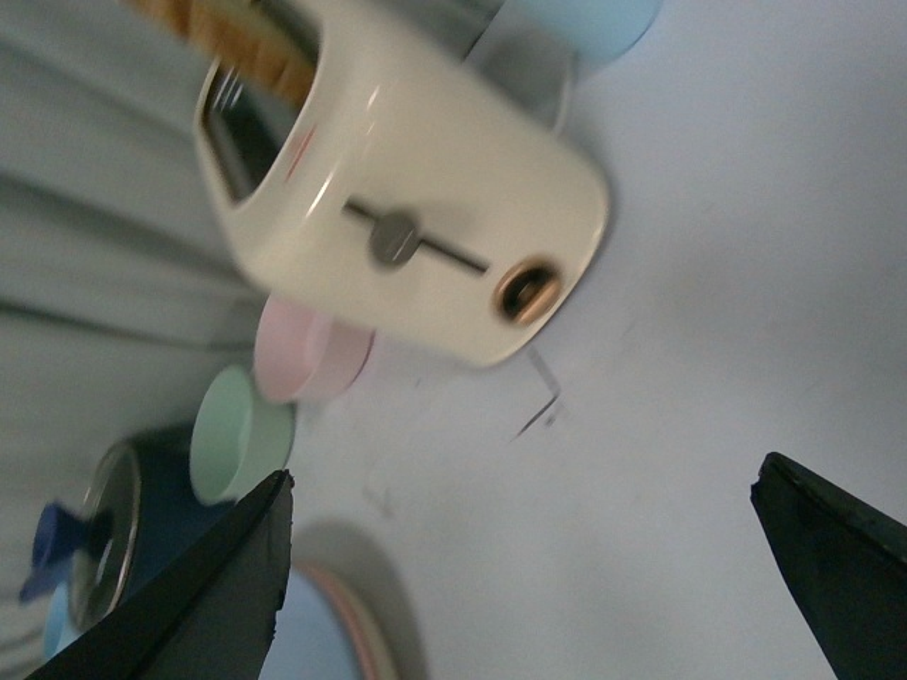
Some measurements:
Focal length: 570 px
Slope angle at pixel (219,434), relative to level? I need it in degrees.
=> 60°
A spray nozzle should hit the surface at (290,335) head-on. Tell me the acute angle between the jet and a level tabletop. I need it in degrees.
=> 29°
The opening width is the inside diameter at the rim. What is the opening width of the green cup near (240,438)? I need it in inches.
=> 4 in
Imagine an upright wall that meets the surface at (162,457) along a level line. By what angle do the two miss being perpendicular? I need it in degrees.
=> 86°
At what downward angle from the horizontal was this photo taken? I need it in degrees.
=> 41°
